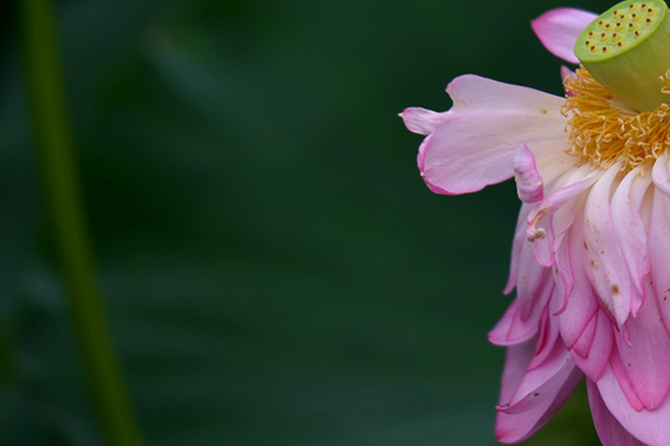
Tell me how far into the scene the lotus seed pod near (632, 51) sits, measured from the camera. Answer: 57.2 cm
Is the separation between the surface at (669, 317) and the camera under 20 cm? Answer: no
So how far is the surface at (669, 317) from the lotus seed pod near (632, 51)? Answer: 7.8 cm
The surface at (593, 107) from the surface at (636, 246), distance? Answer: 6.0 cm
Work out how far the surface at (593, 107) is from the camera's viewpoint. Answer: 59.8 cm
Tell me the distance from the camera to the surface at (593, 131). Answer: 59.0 cm
